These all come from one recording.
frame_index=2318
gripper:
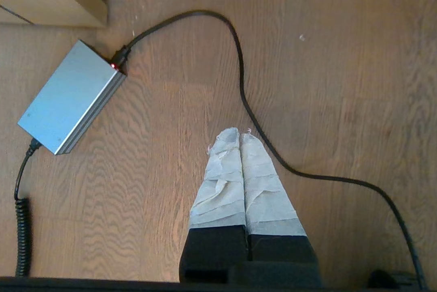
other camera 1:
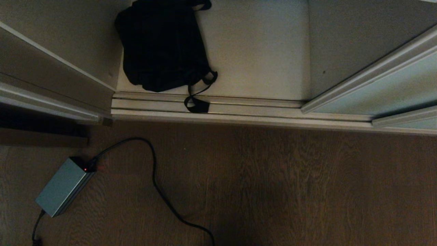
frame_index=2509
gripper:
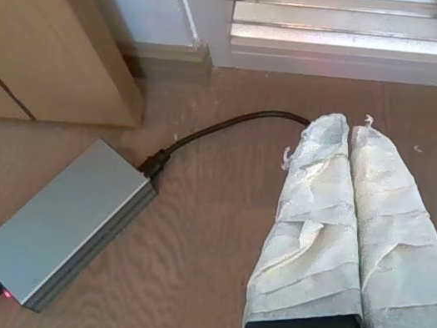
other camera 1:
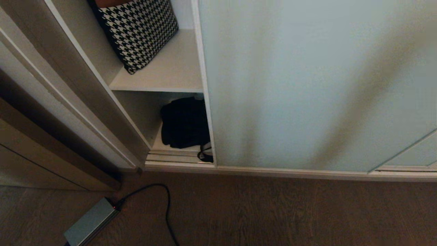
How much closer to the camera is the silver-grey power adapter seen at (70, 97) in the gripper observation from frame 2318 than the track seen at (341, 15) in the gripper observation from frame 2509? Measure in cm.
29.4 cm.
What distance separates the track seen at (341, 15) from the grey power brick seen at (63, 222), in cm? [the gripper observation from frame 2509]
About 49.6 cm.
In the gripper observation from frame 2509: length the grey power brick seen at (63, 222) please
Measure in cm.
About 21.9 cm.
